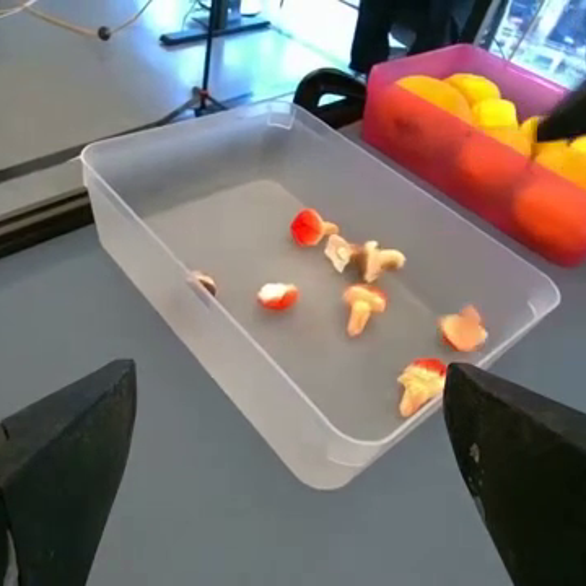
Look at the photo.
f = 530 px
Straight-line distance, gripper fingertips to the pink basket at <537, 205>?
16.0 in.
